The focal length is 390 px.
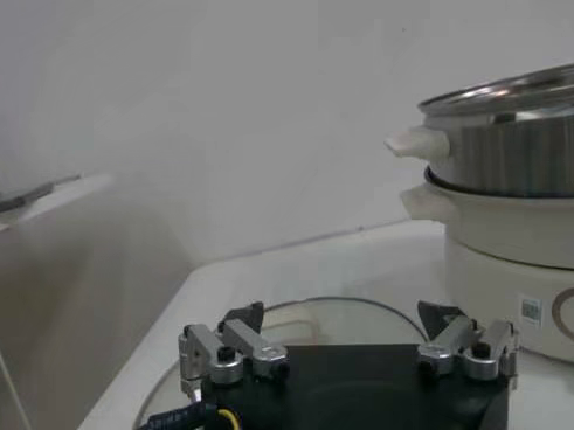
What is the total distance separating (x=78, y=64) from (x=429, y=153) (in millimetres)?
606

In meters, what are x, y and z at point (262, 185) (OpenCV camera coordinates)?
(-0.042, -0.053, 0.698)

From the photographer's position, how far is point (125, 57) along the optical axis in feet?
2.15

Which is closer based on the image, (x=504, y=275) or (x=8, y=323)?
(x=504, y=275)

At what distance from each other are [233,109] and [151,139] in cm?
15.4

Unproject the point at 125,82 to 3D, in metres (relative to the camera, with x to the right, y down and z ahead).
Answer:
(-0.267, -0.221, 0.665)

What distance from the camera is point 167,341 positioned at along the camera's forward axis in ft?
1.63

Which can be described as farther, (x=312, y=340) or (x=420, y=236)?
(x=420, y=236)

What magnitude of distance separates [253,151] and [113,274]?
1.193 feet

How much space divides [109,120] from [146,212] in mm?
168

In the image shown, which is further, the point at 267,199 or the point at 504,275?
the point at 267,199

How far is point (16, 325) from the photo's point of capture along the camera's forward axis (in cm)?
81.3

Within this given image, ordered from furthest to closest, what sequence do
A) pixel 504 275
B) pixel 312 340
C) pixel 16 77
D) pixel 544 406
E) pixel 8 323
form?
pixel 8 323 → pixel 16 77 → pixel 312 340 → pixel 504 275 → pixel 544 406

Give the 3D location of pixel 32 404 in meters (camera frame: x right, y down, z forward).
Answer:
(-0.546, 0.409, 0.869)

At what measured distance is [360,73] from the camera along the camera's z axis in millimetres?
631

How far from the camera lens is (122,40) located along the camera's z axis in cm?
64.7

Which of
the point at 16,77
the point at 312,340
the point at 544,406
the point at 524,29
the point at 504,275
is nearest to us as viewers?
the point at 544,406

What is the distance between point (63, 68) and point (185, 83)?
200mm

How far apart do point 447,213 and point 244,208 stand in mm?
439

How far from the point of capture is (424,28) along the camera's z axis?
602mm

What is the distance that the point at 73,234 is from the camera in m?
0.75

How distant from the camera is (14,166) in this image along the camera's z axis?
28.38 inches

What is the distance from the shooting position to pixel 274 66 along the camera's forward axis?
0.64 m
